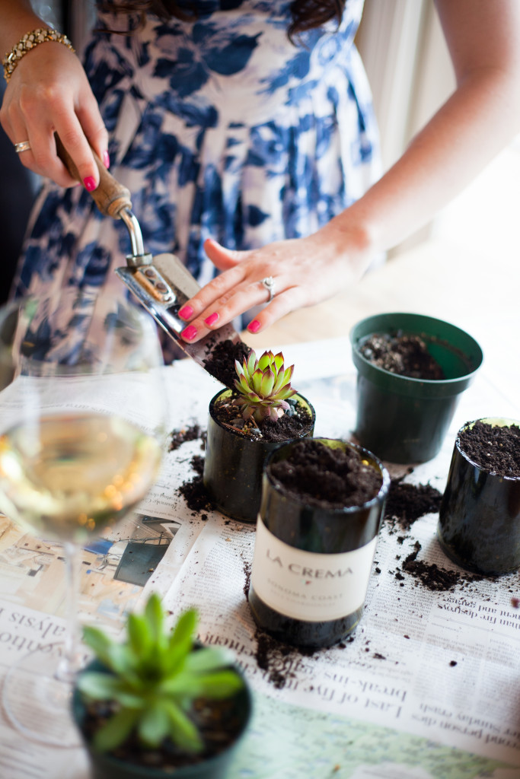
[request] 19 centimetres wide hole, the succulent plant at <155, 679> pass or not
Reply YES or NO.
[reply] YES
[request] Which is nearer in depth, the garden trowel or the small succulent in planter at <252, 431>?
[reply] the small succulent in planter
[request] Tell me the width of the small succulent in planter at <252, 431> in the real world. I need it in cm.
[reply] approx. 7.3 centimetres
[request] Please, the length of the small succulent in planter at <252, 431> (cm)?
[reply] approx. 12.1 centimetres
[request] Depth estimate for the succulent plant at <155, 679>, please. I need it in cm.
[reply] approx. 46.2 centimetres
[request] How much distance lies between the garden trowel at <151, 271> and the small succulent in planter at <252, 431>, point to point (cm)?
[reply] approx. 19.0 centimetres
